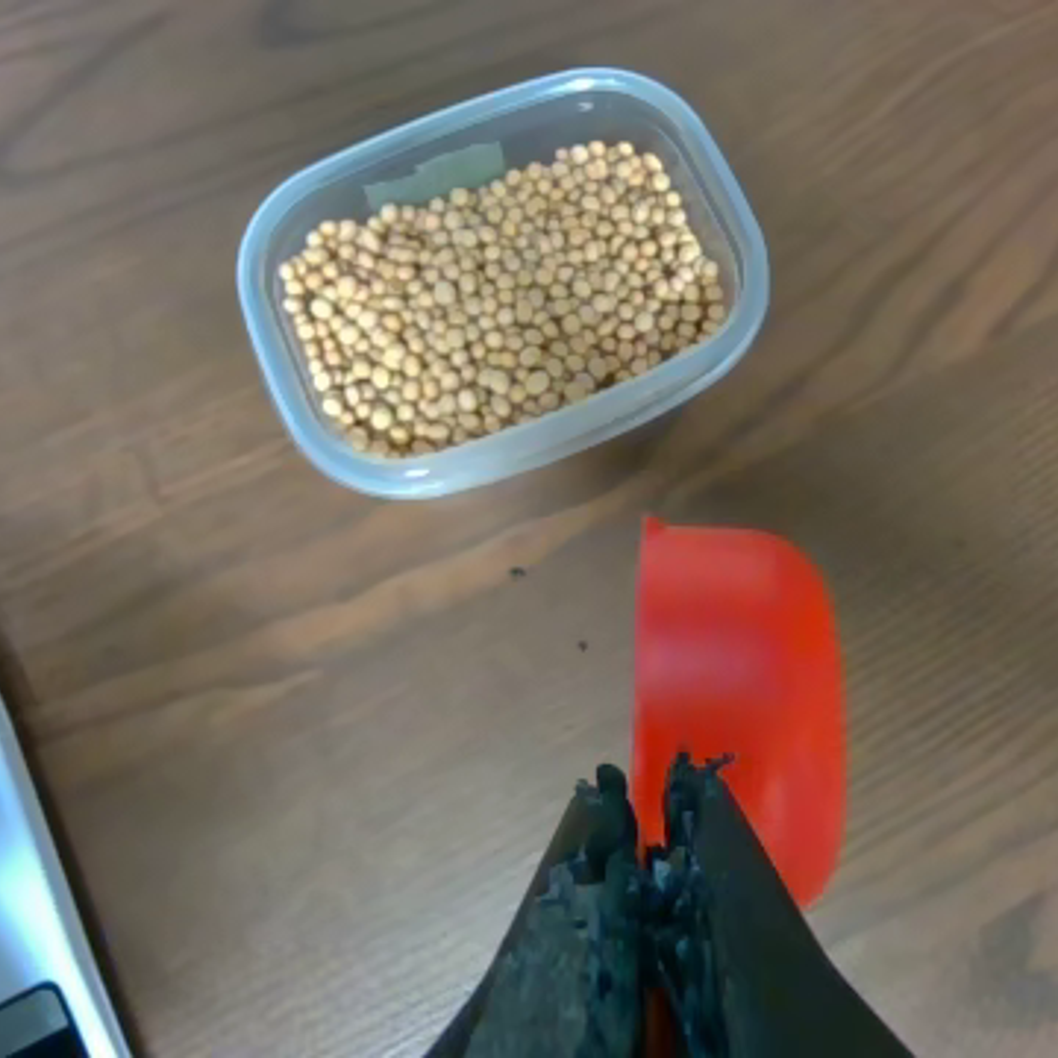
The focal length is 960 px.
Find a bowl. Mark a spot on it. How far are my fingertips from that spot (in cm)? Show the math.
Where the fingertips would meet: pixel (624, 874), depth ≈ 9.5 cm
Bowl: pixel (586, 104), depth ≈ 31.9 cm
Forward = object depth − fingertip depth = 31.9 − 9.5 = 22.4 cm
Right of the fingertips ≈ -1.3 cm
Down from the fingertips ≈ -17.6 cm
Total distance = √(forward² + right² + down²) = √(22.4² + (-1.3)² + (-17.6)²) = 28.5 cm
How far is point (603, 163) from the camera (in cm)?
33.2
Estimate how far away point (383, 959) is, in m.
0.317
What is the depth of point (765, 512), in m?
0.358
